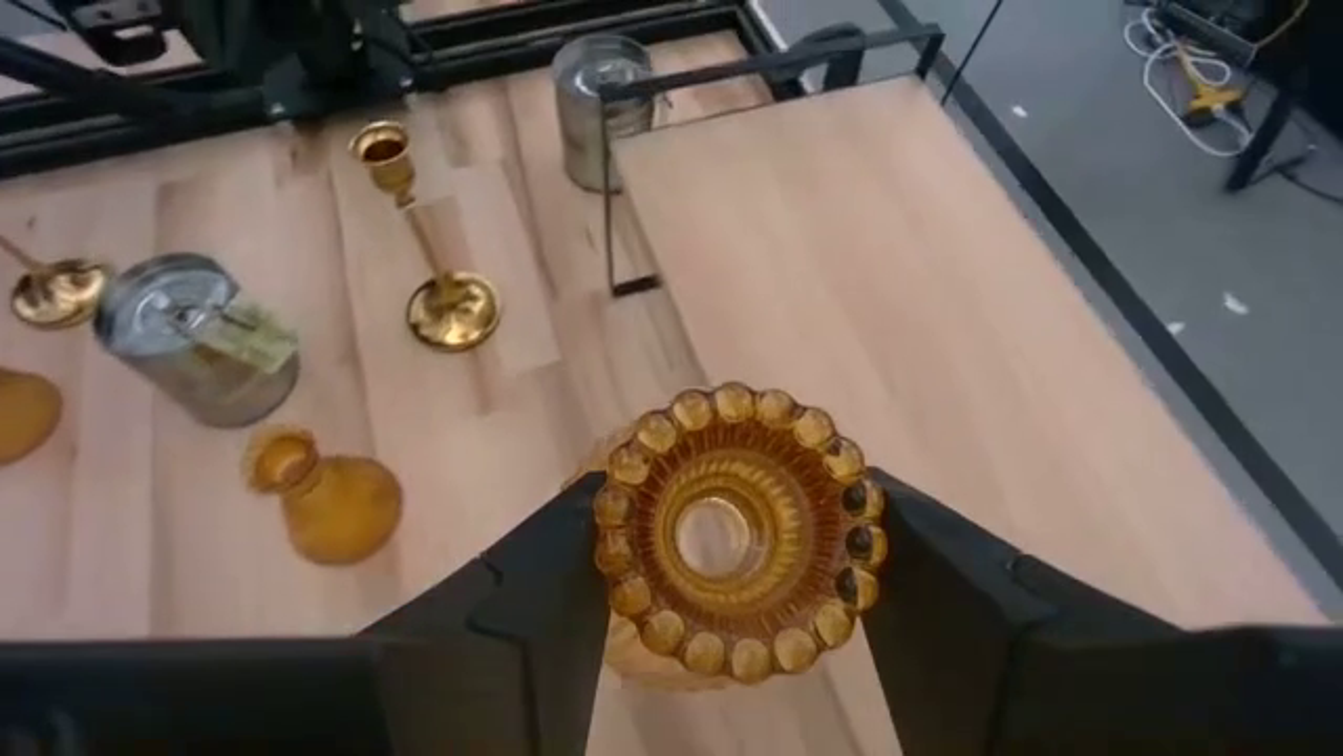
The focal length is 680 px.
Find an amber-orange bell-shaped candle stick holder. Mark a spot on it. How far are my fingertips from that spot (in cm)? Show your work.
Where the fingertips would meet: at (732, 498), depth ≈ 10.9 cm
Amber-orange bell-shaped candle stick holder: at (739, 505), depth ≈ 9.7 cm
Forward = object depth - fingertip depth = 9.7 - 10.9 = -1.2 cm
Right of the fingertips ≈ 0.0 cm
Down from the fingertips ≈ -0.1 cm
Straight-line distance = sqrt(forward^2 + right^2 + down^2) = sqrt((-1.2)^2 + 0.0^2 + (-0.1)^2) = 1.2 cm
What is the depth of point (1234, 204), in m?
1.689
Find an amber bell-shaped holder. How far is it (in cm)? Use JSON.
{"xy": [338, 492], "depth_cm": 38.9}
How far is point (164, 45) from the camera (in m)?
0.405
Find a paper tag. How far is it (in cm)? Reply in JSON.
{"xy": [244, 334], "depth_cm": 39.5}
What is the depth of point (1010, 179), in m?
1.725
